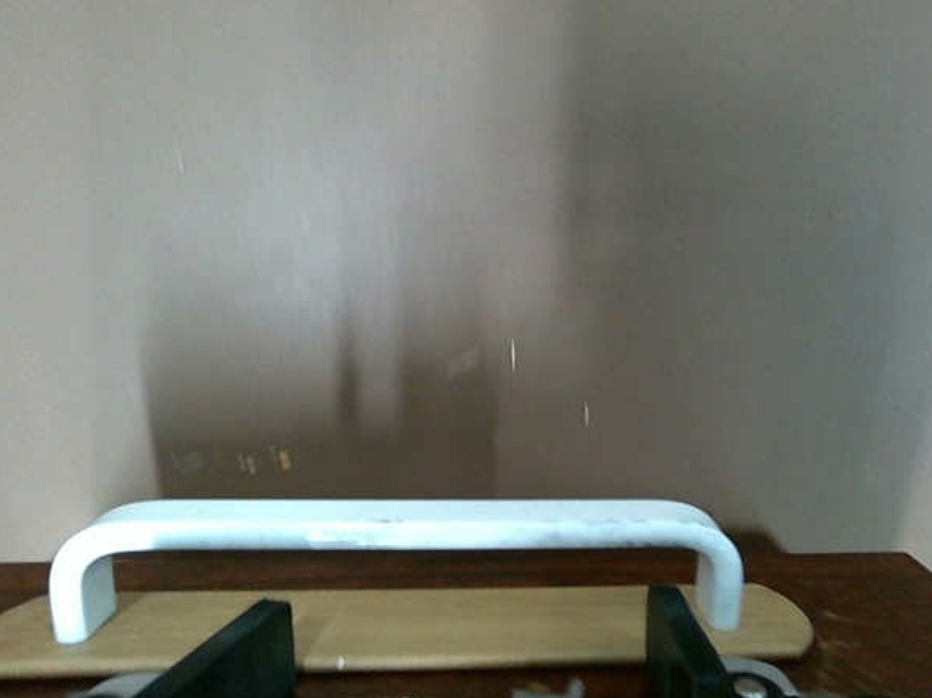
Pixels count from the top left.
(1) In the robot's wrist image, does the tool tip move up or down to aim at the white handle at (155, 525)?
Solution: Up.
